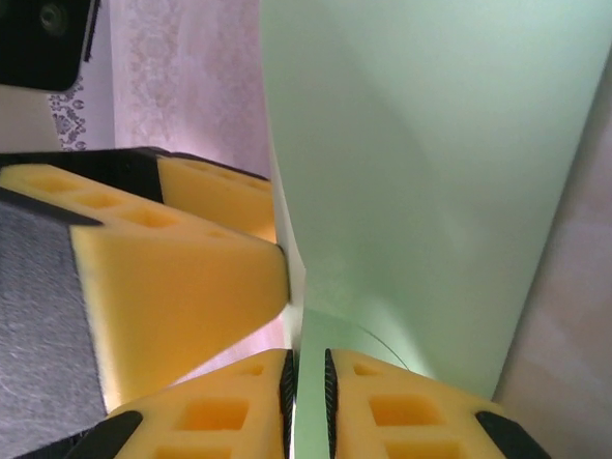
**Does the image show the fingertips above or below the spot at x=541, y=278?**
below

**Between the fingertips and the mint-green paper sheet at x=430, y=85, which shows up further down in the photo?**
the fingertips

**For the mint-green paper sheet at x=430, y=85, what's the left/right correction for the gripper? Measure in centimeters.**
right: 3

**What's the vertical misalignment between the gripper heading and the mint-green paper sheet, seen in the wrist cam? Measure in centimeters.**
up: 6

